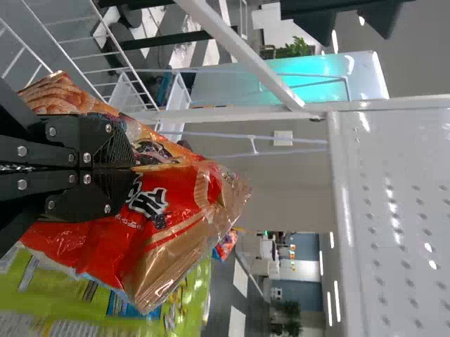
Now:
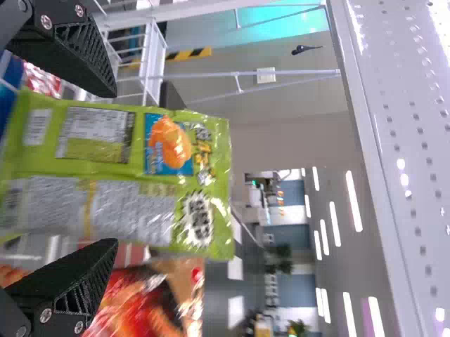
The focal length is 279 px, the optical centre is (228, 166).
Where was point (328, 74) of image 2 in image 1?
hidden
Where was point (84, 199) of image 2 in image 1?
out of view
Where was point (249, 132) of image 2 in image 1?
[261, 193]
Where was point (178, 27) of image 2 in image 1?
[204, 84]
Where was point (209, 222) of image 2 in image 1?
out of view
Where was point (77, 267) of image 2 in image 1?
on the gripper
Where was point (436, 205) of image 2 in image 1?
out of view
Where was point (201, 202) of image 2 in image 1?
out of view
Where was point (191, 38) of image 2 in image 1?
[215, 95]
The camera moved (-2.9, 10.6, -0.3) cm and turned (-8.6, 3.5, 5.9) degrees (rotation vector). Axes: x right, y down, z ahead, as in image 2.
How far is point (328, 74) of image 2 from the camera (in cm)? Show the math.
Match in image 1: hidden, so can't triangulate
Estimated depth ≈ 147.2 cm
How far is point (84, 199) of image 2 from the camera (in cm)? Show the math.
Match in image 1: out of view, so can't triangulate
Estimated depth ≈ 24.3 cm
